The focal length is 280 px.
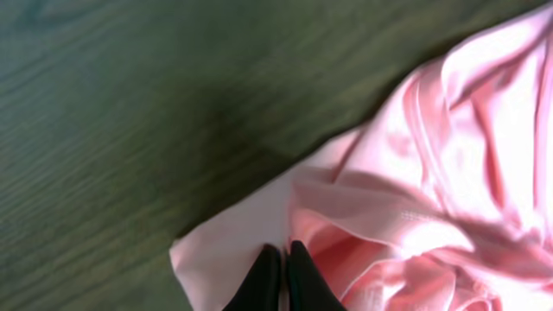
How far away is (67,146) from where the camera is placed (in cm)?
21.8

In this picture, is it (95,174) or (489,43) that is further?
(95,174)

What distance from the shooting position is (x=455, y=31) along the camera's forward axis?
0.197m

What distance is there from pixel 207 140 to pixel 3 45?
0.205m

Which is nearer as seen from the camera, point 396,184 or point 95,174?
point 396,184

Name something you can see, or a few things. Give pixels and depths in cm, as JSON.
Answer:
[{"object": "pink T-shirt", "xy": [449, 164], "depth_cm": 16.3}]

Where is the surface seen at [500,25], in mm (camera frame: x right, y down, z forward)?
(151, -89, 189)

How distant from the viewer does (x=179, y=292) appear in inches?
7.51

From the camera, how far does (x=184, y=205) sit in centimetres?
20.0

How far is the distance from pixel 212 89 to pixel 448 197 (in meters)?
0.173

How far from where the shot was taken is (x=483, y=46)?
182 millimetres

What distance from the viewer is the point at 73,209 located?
20.9 cm

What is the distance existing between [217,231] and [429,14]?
0.705 feet

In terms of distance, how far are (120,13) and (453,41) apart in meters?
0.259

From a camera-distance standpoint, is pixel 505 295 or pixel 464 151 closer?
pixel 505 295

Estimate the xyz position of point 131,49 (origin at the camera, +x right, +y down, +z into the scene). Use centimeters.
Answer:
(-11.9, -8.6, 22.4)

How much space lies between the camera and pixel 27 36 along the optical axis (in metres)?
0.238

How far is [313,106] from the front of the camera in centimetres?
20.0
